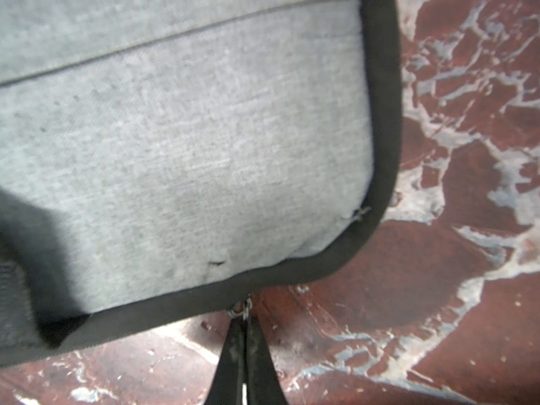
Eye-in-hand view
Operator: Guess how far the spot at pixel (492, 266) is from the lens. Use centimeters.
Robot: Depth: 10.4 cm.
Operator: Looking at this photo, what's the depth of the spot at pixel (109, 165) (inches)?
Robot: Estimated at 2.7 in.
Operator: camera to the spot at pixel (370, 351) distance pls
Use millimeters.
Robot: That's 105 mm.
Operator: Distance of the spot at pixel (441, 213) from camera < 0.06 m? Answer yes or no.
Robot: No
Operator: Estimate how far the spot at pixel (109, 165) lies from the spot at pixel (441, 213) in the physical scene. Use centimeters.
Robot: I'd say 12.5 cm.
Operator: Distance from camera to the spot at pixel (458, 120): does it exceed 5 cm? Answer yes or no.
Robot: Yes
